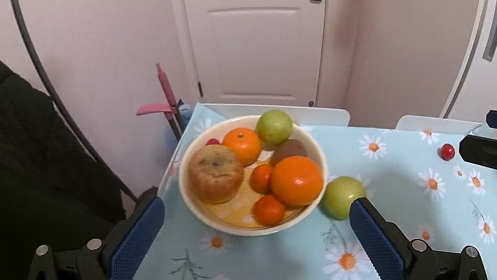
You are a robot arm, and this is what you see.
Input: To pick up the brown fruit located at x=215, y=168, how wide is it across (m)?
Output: around 0.064 m
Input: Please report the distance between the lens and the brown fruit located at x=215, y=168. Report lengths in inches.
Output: around 9.7 in
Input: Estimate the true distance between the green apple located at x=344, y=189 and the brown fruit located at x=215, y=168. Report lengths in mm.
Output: around 152 mm
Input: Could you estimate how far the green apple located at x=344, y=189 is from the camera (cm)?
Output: around 23.8 cm
